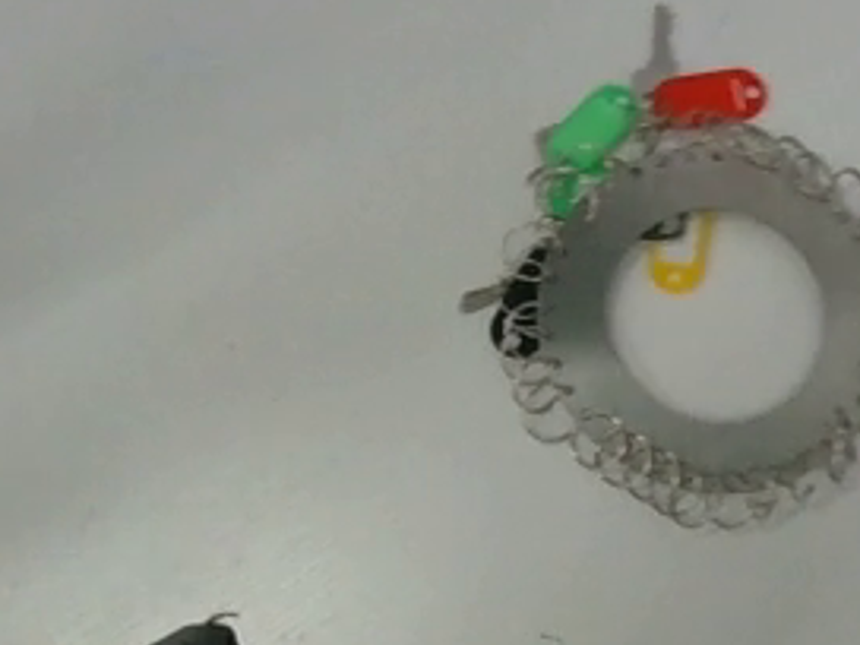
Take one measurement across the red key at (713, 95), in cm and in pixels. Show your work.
Actual size ≈ 4.8 cm
Edge pixels: (652, 99), (766, 93)
Apparent size = √((766 - 652)² + (99 - 93)²) = 114 px
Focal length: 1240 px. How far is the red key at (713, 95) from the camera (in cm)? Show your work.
Distance from the camera = focal length × actual size / apparent size = 1240 × 4.8 / 114 = 52.2 cm
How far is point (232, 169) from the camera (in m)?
0.493
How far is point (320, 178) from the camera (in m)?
0.494
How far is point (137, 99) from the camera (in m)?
0.499
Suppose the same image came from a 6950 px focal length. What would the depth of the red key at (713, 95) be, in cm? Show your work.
Distance from the camera = focal length × actual size / apparent size = 6950 × 4.8 / 114 = 292.6 cm
